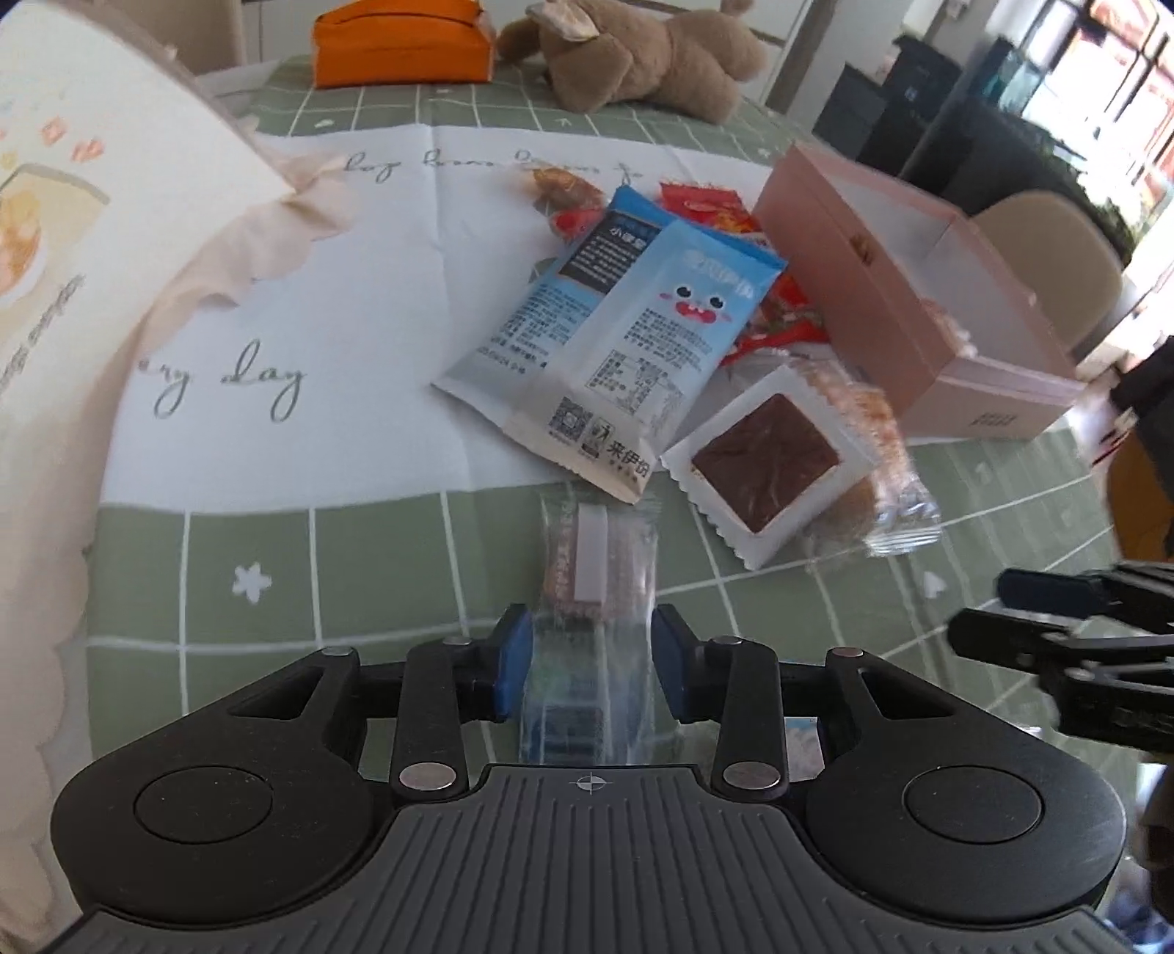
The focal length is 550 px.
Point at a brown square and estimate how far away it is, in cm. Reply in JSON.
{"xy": [772, 455], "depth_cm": 20.8}
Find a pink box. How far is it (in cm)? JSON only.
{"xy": [866, 243], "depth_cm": 26.0}
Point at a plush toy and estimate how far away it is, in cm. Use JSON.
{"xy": [605, 51], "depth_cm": 34.0}
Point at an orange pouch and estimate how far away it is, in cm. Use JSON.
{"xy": [368, 41], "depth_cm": 31.4}
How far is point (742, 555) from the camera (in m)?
0.208
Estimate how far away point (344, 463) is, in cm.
18.9
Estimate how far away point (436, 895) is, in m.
0.041
